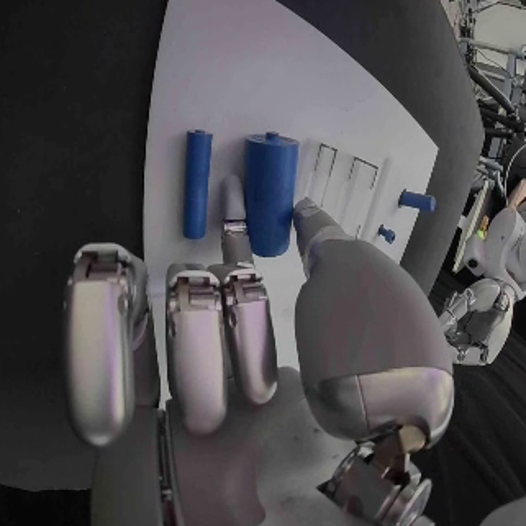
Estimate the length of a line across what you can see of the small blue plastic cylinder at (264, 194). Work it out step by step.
True size ≈ 2.9 cm
Edges: (244, 194), (294, 194)
Size in the image = 294 - 244 = 50 px
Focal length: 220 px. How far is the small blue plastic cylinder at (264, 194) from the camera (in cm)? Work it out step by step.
Depth = focal length · true size / size in the image = 220 · 2.9 / 50 = 12.8 cm
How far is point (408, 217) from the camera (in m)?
0.303
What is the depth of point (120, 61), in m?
0.081
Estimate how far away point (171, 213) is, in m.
0.125
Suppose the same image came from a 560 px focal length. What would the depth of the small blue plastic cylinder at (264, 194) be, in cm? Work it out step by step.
Depth = focal length · true size / size in the image = 560 · 2.9 / 50 = 32.5 cm
